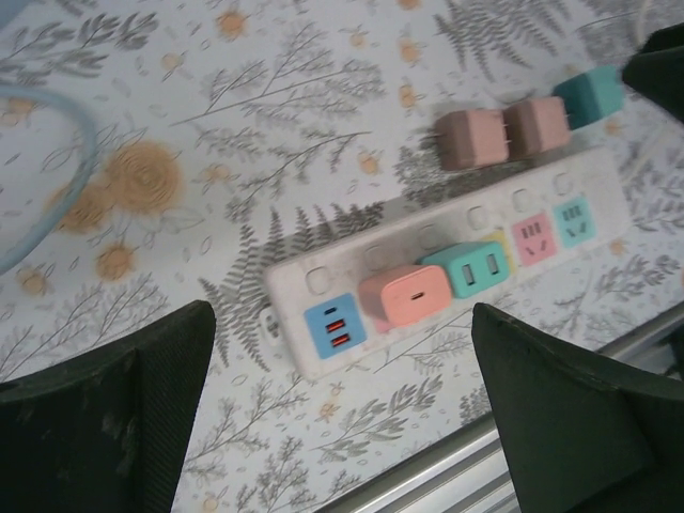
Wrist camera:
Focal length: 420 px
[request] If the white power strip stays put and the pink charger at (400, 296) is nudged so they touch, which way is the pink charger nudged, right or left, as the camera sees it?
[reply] right
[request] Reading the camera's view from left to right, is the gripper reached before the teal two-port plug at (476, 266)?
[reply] yes
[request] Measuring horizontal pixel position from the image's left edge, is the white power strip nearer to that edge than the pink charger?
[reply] no
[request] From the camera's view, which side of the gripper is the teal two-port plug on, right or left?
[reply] right
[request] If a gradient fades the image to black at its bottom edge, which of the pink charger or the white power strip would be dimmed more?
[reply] the pink charger
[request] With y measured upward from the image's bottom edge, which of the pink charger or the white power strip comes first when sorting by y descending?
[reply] the white power strip
